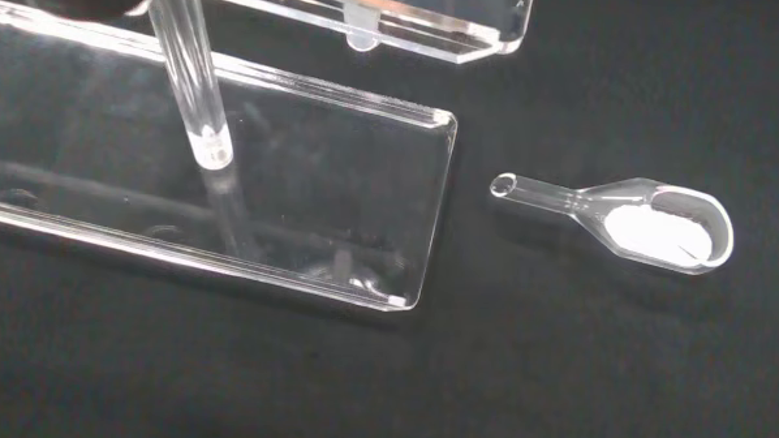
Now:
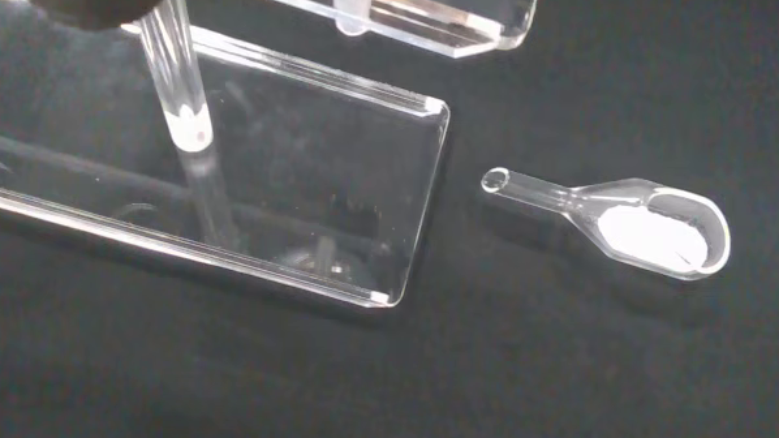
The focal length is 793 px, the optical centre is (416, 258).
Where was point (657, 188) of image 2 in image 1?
[659, 186]
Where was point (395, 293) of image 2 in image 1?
[411, 297]
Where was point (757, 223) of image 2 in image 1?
[759, 217]
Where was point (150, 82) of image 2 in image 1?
[173, 105]
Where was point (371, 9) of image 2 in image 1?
[380, 23]
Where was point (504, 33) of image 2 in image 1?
[502, 38]
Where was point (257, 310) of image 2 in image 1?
[280, 318]
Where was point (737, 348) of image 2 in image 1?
[746, 339]
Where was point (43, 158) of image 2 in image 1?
[74, 181]
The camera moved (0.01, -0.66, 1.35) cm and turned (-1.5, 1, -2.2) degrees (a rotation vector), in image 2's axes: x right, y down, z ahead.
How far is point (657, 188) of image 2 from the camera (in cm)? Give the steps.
In image 1: (659, 186)
Lens distortion: small
Without the rotation = (659, 186) rotated by (1.5, -1, 2.2) degrees = (648, 175)
Shift in y = 175 − 188 = -13 px
Pixels from centre = 175 − 258 = -83 px
Depth = (focal length × move down − pixels from centre × move ahead) / shift = (793 × (-0.66) − (-83) × 1.35) / (-13) = (-523.38 − (-112.05)) / (-13) = -411.33 / (-13) = 31.6 cm
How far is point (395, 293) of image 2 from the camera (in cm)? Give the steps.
In image 1: (411, 297)
Lens distortion: small
Without the rotation = (411, 297) rotated by (1.5, -1, 2.2) degrees = (396, 276)
Shift in y = 276 − 293 = -17 px
Pixels from centre = 276 − 258 = 18 px
Depth = (focal length × move down − pixels from centre × move ahead) / shift = (793 × (-0.66) − 18 × 1.35) / (-17) = (-523.38 − 24.3) / (-17) = -547.68 / (-17) = 32.2 cm
